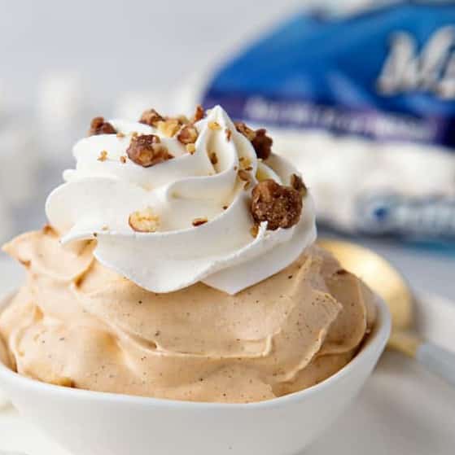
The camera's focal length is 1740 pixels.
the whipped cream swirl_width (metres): 0.07
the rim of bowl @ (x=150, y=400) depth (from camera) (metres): 0.41
